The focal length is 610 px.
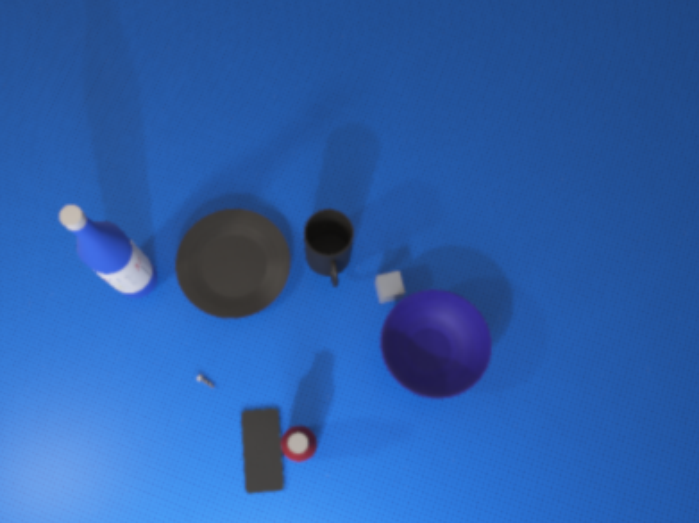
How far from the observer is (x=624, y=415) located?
3.474 ft

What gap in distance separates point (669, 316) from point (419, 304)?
17.70 inches

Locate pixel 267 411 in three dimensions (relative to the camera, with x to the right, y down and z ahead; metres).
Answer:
(-0.141, 0.259, 1.026)

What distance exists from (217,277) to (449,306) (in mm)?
418

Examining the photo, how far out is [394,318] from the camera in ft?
3.460

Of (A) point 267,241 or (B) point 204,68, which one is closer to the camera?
(A) point 267,241

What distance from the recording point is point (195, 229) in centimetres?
111.0

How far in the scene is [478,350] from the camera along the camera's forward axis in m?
1.048

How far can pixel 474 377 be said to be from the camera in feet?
3.337

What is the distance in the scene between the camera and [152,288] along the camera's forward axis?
1087 millimetres

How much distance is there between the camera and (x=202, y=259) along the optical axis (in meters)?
1.110

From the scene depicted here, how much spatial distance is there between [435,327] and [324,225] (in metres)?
0.267

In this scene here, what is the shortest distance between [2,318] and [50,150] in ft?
1.104

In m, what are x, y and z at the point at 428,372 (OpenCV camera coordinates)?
(0.138, 0.194, 1.063)

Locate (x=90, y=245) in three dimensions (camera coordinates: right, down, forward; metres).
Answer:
(-0.377, -0.024, 0.873)

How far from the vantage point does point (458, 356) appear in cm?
107.1

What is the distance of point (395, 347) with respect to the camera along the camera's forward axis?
3.492 ft

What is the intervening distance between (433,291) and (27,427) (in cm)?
74.2

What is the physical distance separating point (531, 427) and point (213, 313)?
1.926 ft
